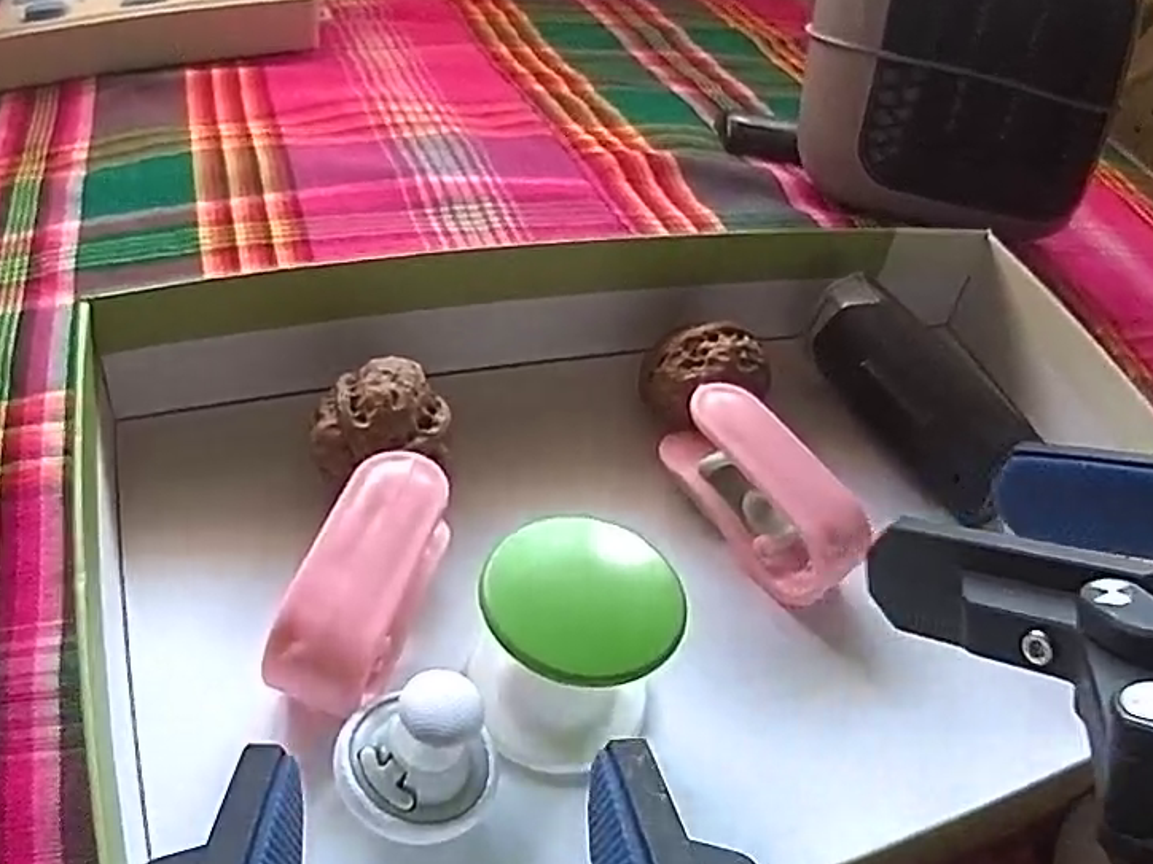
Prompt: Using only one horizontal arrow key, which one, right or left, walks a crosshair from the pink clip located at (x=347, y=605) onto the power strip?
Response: left

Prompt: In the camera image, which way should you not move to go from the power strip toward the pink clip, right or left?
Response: left

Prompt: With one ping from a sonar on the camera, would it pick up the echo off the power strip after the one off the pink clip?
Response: yes

